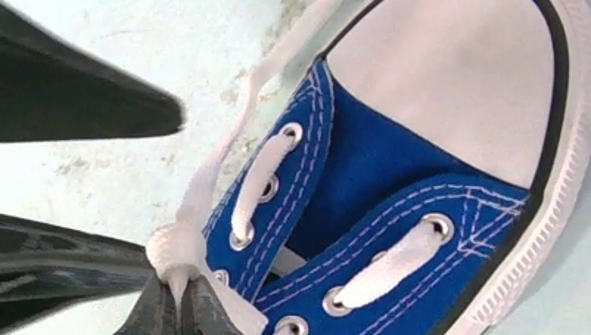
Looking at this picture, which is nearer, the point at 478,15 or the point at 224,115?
the point at 478,15

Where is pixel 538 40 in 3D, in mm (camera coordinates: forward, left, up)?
(177, -60, 32)

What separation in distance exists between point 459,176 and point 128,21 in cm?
16.8

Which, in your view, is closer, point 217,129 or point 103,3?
point 217,129

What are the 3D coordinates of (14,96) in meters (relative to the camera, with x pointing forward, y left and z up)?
(0.167, 0.078, 0.020)

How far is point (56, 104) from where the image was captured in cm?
17.2

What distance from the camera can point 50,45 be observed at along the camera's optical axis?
156 millimetres

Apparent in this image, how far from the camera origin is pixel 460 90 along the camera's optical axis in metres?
0.180

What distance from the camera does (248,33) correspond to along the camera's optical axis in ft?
0.834

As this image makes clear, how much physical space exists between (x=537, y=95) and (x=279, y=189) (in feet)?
0.235

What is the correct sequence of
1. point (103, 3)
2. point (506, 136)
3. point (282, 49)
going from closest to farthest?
point (506, 136) < point (282, 49) < point (103, 3)

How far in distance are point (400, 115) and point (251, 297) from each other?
0.066 metres

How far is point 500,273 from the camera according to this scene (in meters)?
0.187

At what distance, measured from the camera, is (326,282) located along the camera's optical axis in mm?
182

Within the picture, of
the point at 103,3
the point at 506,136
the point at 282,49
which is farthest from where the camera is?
the point at 103,3

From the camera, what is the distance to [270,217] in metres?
0.188

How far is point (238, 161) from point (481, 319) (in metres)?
0.107

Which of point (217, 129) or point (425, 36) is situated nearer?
point (425, 36)

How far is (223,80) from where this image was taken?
0.257 m

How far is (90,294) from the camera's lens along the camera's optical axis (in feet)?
0.527

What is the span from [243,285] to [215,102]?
0.096 metres

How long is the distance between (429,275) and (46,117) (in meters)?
0.118

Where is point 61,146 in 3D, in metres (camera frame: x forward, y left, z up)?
(0.290, 0.111, 0.010)
